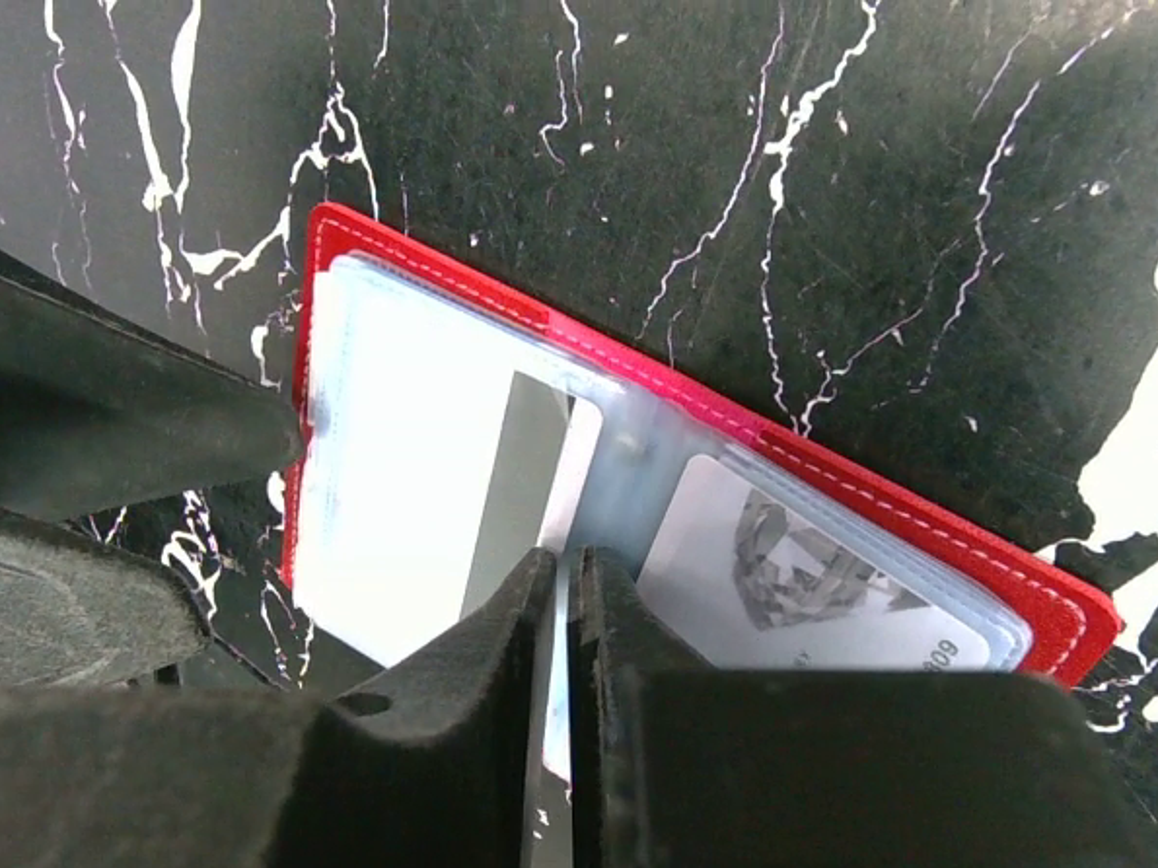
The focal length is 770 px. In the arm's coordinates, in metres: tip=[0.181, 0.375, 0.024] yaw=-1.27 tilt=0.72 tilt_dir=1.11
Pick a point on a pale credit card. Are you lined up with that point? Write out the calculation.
Pale credit card: pixel (756, 588)
Spot straight below the gripper: (563, 560)
Error right in the picture: about 0.039 m
Error up in the picture: about 0.008 m (as if seen from straight overhead; perspective puts the point's pixel below the landing spot)
Picture right, in the arm's axes = (cos(yaw), sin(yaw)) = (cos(-1.27), sin(-1.27)) = (0.296, -0.955)
Picture up, in the arm's axes = (-sin(yaw), cos(yaw)) = (0.955, 0.296)
Move = error right * picture right + error up * picture up = 0.039 * (0.296, -0.955) + 0.008 * (0.955, 0.296) = (0.019, -0.035) m
Target = tip + move = (0.181, 0.375) + (0.019, -0.035) = (0.200, 0.340) m
Distance to move = sqrt(0.019^2 + (-0.035)^2) = 0.040 m
Lined up (within 0.02 m)? 0.040 >= 0.02, so no
